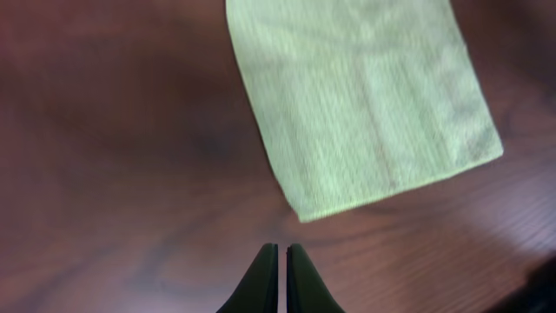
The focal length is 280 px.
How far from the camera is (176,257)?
237 mm

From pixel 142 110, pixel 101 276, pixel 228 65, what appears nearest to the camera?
pixel 101 276

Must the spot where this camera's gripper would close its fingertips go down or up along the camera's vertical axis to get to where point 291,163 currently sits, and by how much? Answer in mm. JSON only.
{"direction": "up", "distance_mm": 28}

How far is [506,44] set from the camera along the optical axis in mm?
393

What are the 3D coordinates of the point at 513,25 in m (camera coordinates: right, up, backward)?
(0.340, 0.191, -0.405)

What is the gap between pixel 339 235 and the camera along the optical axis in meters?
0.275

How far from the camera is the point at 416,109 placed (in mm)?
329

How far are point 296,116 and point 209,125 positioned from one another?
0.285 ft

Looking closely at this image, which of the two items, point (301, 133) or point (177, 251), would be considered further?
point (301, 133)

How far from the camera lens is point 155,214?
0.786 ft

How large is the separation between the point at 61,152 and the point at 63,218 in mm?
55

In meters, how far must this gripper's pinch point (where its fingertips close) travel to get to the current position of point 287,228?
0.172

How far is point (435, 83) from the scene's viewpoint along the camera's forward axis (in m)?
0.346

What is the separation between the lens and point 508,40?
0.396 meters

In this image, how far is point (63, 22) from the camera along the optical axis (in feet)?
0.837

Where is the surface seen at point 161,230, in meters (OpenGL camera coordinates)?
(-0.101, -0.062, -0.238)

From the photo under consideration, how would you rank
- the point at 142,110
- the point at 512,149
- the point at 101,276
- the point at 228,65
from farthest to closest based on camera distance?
1. the point at 512,149
2. the point at 228,65
3. the point at 142,110
4. the point at 101,276

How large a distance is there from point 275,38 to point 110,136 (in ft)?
0.616

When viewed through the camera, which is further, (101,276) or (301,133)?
(301,133)

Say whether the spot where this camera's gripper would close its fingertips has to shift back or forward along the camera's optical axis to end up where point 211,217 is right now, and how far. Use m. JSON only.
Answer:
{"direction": "forward", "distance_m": 0.155}

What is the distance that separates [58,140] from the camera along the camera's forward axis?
9.20 inches

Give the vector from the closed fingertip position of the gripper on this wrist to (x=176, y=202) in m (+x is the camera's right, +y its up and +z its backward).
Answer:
(-0.089, -0.006, -0.151)

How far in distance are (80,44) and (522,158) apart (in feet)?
1.678

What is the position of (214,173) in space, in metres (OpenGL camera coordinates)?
(-0.060, -0.015, -0.259)

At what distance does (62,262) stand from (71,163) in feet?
0.255

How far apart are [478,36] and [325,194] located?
32.3 centimetres

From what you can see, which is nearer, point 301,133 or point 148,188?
point 148,188
